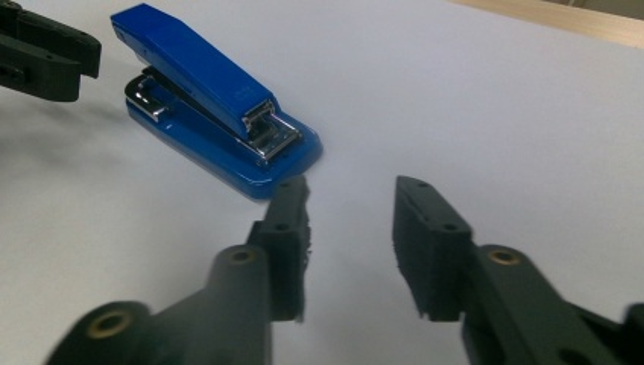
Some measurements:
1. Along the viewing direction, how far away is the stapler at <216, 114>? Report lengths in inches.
Around 6.3 in.
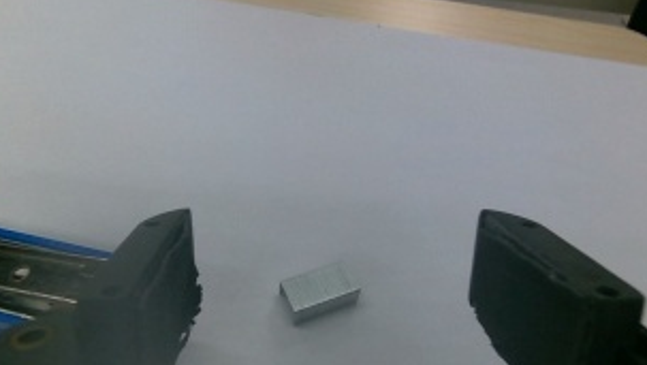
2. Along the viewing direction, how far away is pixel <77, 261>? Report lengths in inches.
Around 4.5 in.
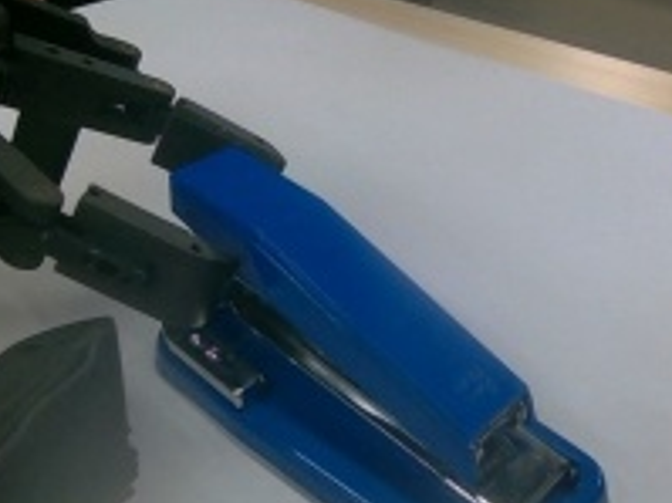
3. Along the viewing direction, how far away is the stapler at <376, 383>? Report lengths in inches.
Around 6.6 in.
